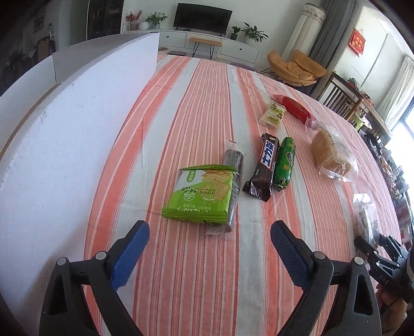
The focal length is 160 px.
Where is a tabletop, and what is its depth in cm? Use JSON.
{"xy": [196, 258], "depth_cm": 11.7}
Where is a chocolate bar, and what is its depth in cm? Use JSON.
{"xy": [264, 168], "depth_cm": 16.5}
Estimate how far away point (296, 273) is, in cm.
6.3
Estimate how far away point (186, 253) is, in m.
0.118
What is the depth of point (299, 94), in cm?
42.6
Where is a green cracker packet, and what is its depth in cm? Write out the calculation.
Position in the image: (199, 191)
Edges: (173, 188), (230, 197)
Size in the image = √((230 − 173)² + (197 − 188)²) = 58 px
True size ≈ 5.0 cm
Depth = focal length × true size / size in the image = 160 × 5.0 / 58 = 13.8 cm
